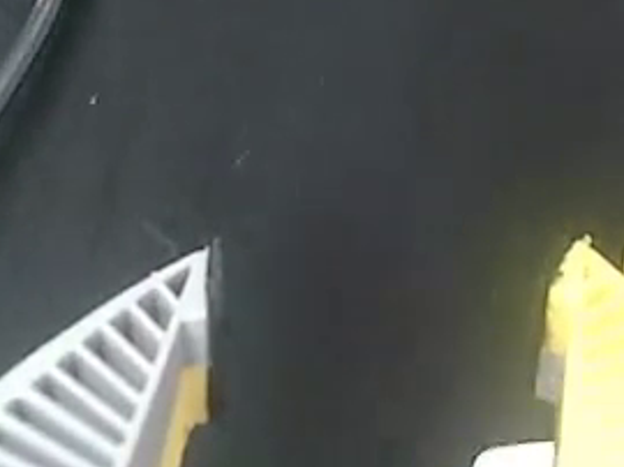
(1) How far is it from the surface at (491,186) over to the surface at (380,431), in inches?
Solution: about 2.0 in
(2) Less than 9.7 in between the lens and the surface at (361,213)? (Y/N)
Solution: Y
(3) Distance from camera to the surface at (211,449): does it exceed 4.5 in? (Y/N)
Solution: Y
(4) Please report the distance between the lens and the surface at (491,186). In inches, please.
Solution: about 7.8 in
